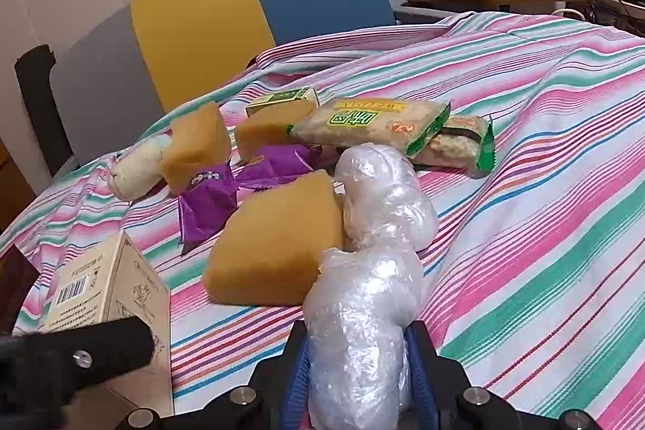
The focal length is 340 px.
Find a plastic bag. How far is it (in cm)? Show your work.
Pixel: (360, 303)
Opposite edges: (309, 336), (404, 348)
Size in the image = √((404 - 309)² + (348 - 336)²) = 96 px
Physical size ≈ 3.0 cm
Depth = focal length × physical size / size in the image = 340 × 3.0 / 96 = 10.6 cm
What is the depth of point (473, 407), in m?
0.070
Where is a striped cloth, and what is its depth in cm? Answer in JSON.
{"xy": [616, 272], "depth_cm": 12.4}
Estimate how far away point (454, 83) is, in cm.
32.7
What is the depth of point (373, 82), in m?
0.377
